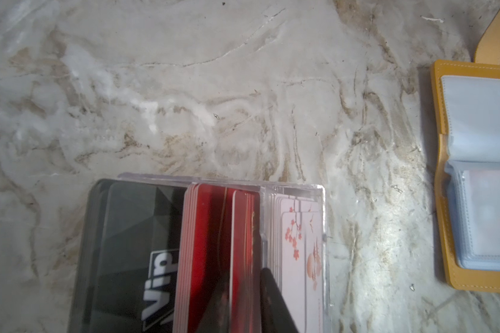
Prompt: Before approaching the cards at x=205, y=243, how far must I move horizontally and vertically to be lined up?
Response: To face the cards at x=205, y=243 head-on, the hand should translate 1.7 cm to the left and 2.0 cm up.

Prompt: How far does the camera sit from the cards at x=205, y=243?
Response: The cards at x=205, y=243 is at a depth of 8.9 cm.

